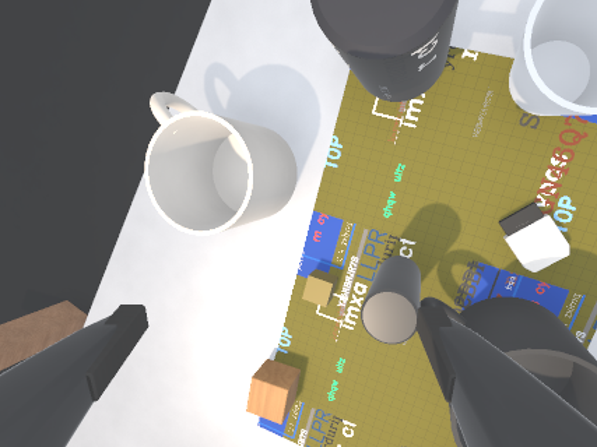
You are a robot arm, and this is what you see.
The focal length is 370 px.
measured distance the cylinder at pixel x=393, y=301 to the cube at pixel x=320, y=288: 92 millimeters.
measured distance the can at pixel x=389, y=17 to the mug at pixel x=214, y=169: 208 millimeters.
measured distance the block at pixel x=273, y=390 to the spot at pixel x=464, y=296: 170 millimeters.
measured distance the plug at pixel x=534, y=238 to the spot at pixel x=58, y=323: 1707 millimeters.
measured distance the spot at pixel x=137, y=42 to the spot at pixel x=540, y=273: 1480 millimeters.
measured distance the spot at pixel x=123, y=204 to the spot at pixel x=81, y=138: 303 millimeters.
the mug at pixel x=214, y=169 z-depth: 328 millimeters.
deeper object, the spot at pixel x=540, y=273 vs the can at pixel x=389, y=17: The spot at pixel x=540, y=273.
